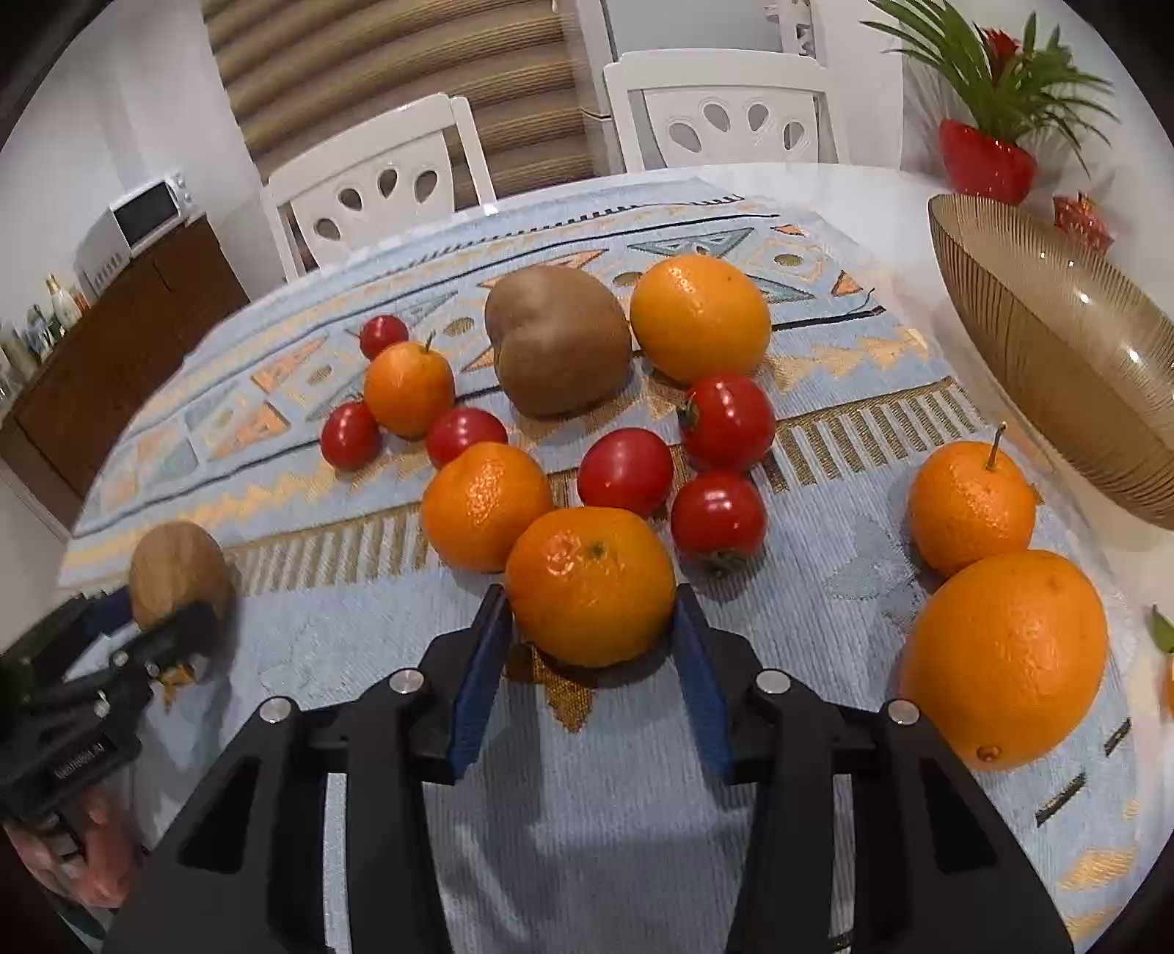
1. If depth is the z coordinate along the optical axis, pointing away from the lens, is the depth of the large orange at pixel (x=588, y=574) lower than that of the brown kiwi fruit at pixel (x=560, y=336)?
Yes
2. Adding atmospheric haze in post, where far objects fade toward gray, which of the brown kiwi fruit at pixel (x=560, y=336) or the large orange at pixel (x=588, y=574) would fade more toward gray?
The brown kiwi fruit
